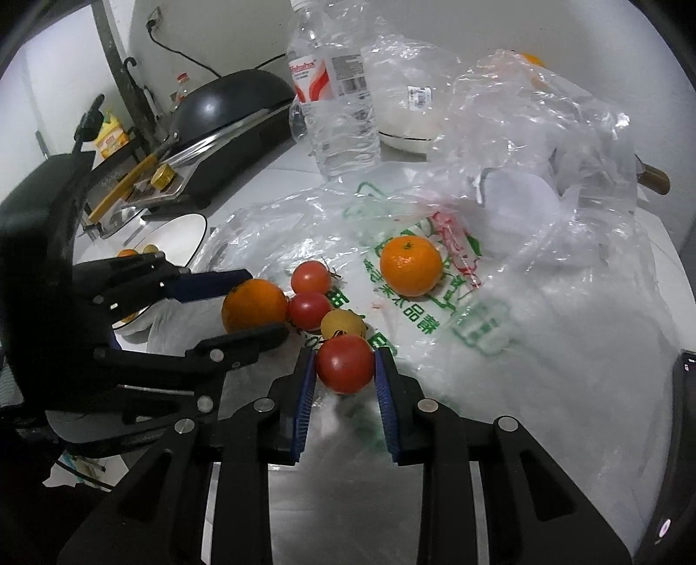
Operator: Hey, which is nearer the camera, the spot at pixel (354,128) or the spot at pixel (247,390)?
Robot: spot at pixel (247,390)
Operator: From the camera, how far is the spot at pixel (452,478) in cm?
Robot: 4.8
Operator: I need to know: is the spot at pixel (451,253) nearer the camera than the spot at pixel (287,201) is?
Robot: yes
Operator: the camera and the spot at pixel (270,192) more than 40 centimetres apart?
Robot: no
Operator: Is the separation between the spot at pixel (198,422) and the camera under 3.2 centimetres?
Robot: no
Operator: What is the direct line distance between the spot at pixel (354,128) and the spot at pixel (270,192) in cm?
Robot: 16.1
